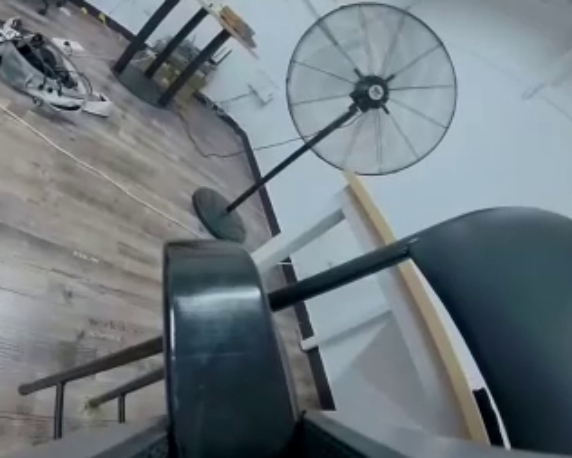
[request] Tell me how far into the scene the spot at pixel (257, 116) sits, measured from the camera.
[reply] 3248 mm
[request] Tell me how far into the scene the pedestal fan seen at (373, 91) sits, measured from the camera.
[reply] 1214 mm
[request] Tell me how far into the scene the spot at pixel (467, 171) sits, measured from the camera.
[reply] 1622 mm
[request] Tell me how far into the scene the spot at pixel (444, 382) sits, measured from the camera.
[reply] 398 mm
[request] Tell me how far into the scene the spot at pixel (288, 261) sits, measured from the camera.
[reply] 2051 mm
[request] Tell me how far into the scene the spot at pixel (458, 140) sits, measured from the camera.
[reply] 1741 mm
